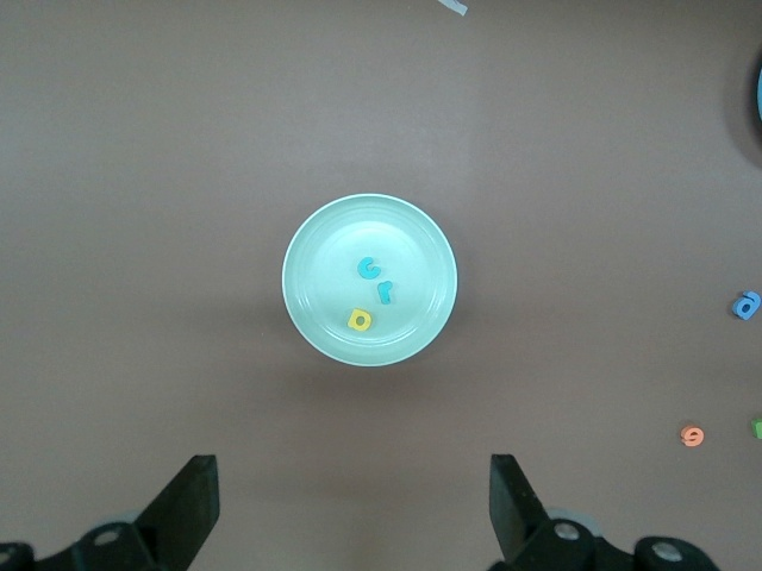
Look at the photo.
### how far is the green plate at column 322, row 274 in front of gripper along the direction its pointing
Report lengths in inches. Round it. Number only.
15

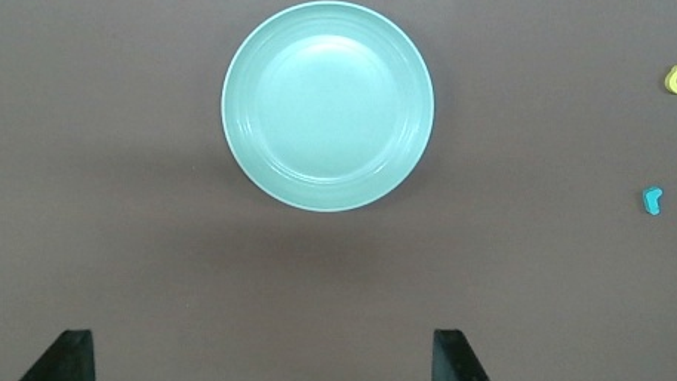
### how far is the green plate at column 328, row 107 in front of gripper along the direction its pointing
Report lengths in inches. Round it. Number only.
16

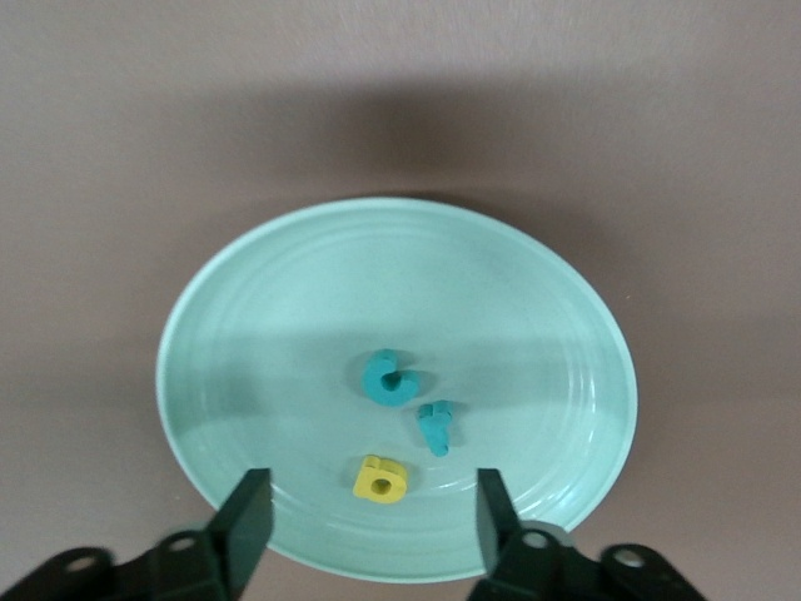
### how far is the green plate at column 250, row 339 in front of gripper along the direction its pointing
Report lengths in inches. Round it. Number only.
2

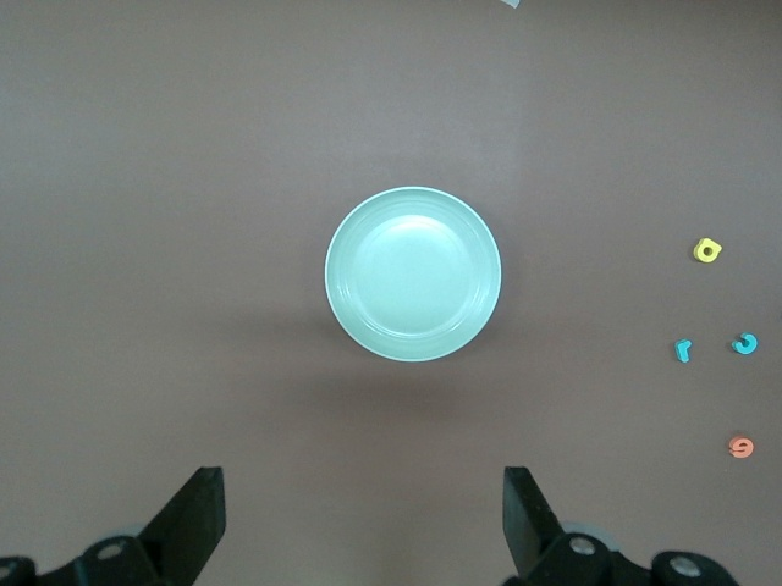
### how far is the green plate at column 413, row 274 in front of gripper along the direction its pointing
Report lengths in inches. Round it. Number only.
15

